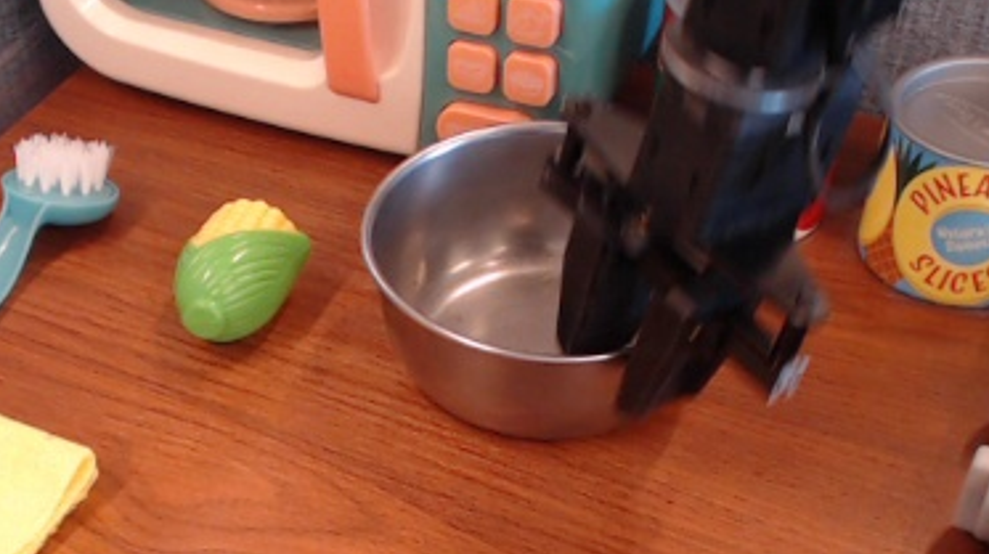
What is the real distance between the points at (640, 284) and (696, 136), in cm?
7.3
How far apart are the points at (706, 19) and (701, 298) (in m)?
0.072
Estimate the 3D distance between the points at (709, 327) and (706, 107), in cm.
6.0
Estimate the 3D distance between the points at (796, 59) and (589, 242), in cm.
8.2
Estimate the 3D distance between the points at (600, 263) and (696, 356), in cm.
4.0
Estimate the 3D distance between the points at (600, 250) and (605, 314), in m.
0.029
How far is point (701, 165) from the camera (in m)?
0.404
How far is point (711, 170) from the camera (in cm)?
40.2
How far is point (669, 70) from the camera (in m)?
0.390
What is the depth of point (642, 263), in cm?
44.5
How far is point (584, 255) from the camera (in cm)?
45.0
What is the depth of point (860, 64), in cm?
40.1
